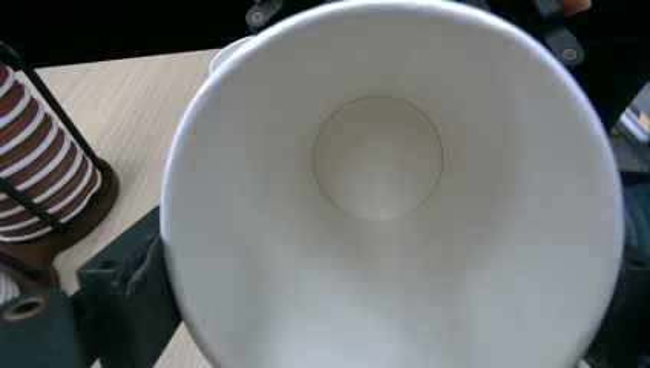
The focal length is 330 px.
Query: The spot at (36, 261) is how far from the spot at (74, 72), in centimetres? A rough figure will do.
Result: 32 cm
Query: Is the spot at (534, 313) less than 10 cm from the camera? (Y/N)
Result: Y
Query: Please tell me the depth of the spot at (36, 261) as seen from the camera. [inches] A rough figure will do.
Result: 10 in
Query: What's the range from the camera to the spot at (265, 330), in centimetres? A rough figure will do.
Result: 7 cm
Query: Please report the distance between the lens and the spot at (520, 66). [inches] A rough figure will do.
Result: 2 in
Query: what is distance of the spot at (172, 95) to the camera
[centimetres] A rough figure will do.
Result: 39 cm
